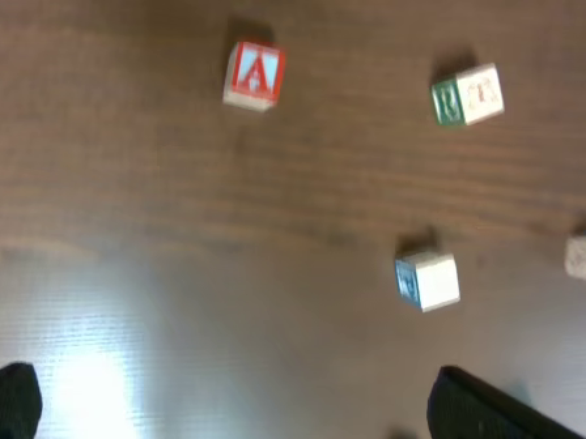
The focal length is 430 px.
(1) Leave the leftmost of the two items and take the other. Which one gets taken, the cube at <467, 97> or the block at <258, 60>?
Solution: the cube
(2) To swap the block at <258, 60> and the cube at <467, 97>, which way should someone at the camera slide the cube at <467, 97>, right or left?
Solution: left
